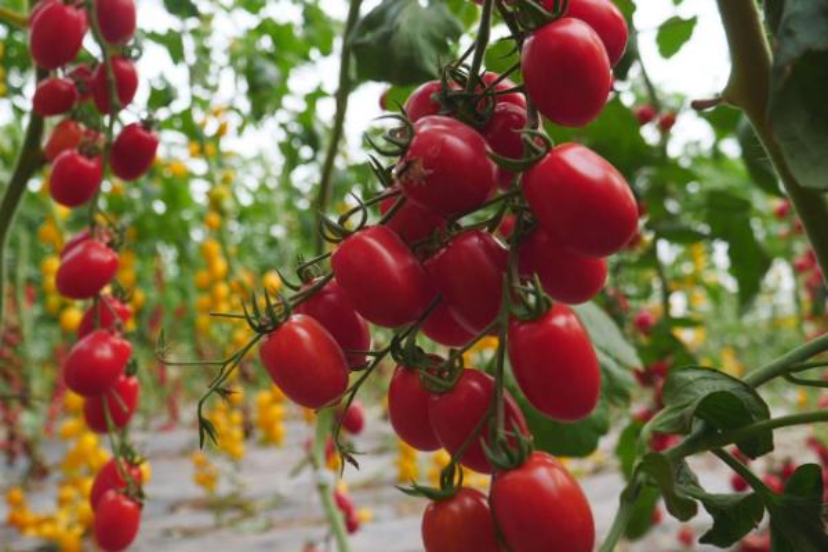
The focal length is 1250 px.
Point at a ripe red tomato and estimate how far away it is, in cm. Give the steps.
Pixel: (581, 200)
Edges: (540, 162), (627, 242)
Apparent span = √((627 - 540)² + (242 - 162)²) = 118 px
Actual span ≈ 3.6 cm
Distance = focal length × actual span / apparent span = 1250 × 3.6 / 118 = 38.1 cm
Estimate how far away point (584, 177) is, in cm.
38.0
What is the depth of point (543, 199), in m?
0.38
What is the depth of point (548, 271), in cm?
40.2
